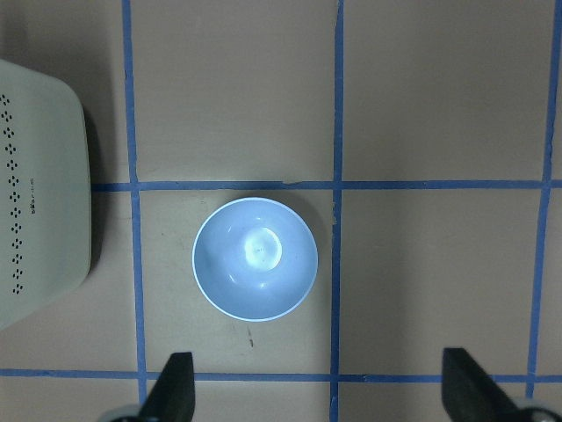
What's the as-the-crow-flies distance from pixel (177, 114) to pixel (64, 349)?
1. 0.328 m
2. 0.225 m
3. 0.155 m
1.
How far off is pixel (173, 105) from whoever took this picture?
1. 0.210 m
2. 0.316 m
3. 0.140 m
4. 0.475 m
4.
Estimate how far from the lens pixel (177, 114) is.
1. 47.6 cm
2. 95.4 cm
1.
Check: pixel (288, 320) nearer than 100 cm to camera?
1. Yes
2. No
1.
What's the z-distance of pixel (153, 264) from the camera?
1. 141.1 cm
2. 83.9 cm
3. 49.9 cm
3.
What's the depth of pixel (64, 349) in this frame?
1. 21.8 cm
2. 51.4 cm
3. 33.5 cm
2.
